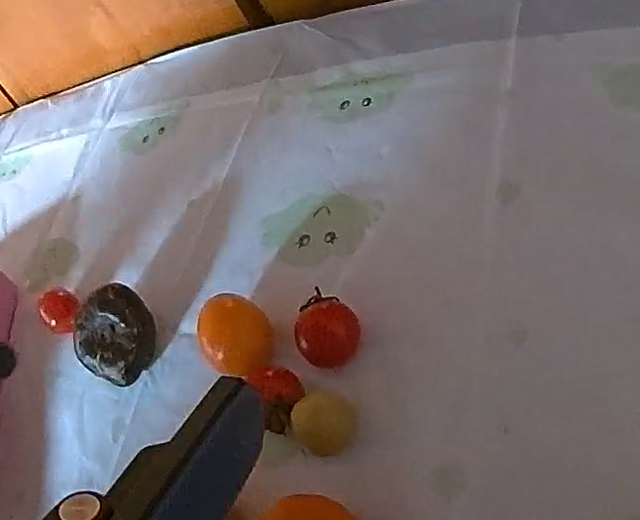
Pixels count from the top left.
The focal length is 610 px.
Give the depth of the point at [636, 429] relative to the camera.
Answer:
about 189 mm
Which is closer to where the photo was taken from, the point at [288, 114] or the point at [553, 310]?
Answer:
the point at [553, 310]
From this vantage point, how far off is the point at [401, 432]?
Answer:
about 232 mm
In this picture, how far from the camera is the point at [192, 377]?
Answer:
about 295 mm
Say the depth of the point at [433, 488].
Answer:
about 214 mm
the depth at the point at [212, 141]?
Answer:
about 397 mm
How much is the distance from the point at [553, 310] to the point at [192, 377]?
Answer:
about 174 mm
